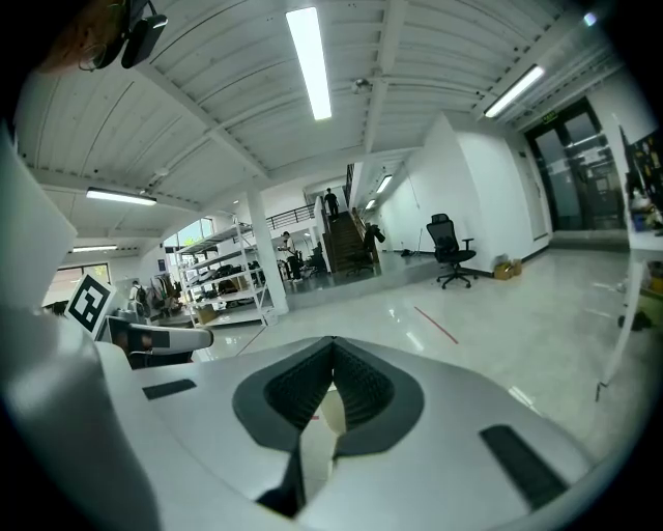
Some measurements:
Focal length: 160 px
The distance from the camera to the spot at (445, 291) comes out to 1.97 m.
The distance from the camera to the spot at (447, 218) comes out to 2.24 m.
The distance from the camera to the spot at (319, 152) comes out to 2.59 m.
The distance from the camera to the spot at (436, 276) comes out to 2.73 m.
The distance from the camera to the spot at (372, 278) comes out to 2.91 m.
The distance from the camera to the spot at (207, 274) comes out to 2.69 m.
